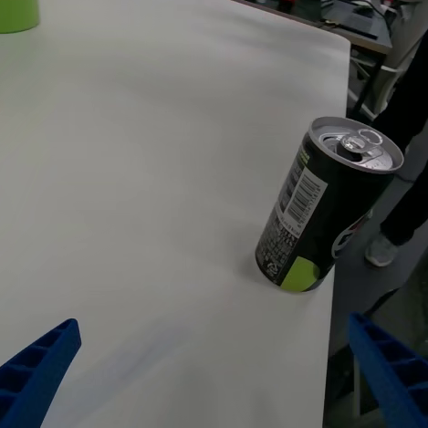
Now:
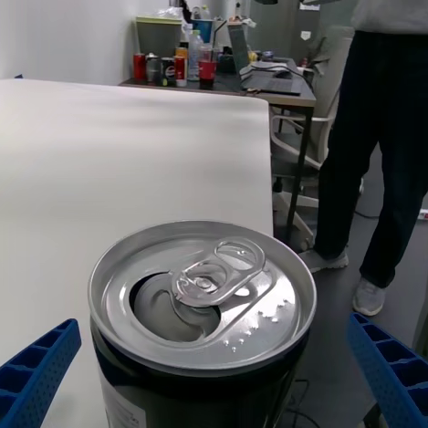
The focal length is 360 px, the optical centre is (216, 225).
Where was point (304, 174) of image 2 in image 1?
hidden
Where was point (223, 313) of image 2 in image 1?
[363, 157]
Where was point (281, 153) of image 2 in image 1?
hidden
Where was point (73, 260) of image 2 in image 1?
[206, 138]
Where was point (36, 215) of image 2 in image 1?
[172, 101]
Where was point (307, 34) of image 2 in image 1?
out of view
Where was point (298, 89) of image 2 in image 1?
[377, 32]
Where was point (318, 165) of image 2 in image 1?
[373, 116]
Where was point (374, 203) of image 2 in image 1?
[414, 168]
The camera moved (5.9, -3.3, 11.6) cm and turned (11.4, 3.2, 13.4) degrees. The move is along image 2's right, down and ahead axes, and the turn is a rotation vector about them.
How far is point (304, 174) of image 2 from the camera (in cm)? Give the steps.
Match in image 1: hidden, so can't triangulate
Depth by eye ≈ 161.4 cm
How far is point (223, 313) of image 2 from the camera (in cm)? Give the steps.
Match in image 1: (363, 157)
Lens distortion: small
Without the rotation = (363, 157) rotated by (-11.4, -3.2, -13.4) degrees = (326, 201)
Parallax in y = 201 - 313 = -112 px
Pixels from centre = 201 - 225 = -24 px
Depth = (focal length × move down - pixels from centre × move ahead) / parallax = (360 × (-3.3) - (-24) × 11.6) / (-112) = (-1188 - (-278.4)) / (-112) = -909.6 / (-112) = 8.1 cm
